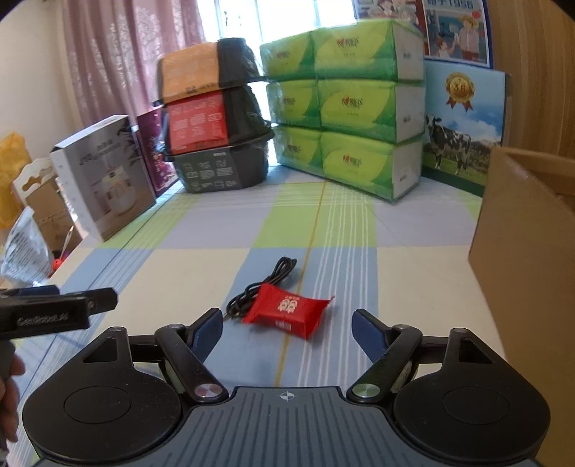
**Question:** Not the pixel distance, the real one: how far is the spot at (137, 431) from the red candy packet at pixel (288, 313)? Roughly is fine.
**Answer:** about 0.17 m

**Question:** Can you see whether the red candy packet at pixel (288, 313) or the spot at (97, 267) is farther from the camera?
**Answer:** the spot at (97, 267)

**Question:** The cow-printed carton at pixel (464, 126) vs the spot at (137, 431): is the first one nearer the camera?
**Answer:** no

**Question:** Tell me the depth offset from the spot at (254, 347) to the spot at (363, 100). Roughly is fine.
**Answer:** about 0.09 m

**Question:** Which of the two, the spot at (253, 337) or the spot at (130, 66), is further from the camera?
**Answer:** the spot at (130, 66)

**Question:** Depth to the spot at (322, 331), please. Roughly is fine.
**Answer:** about 0.21 m

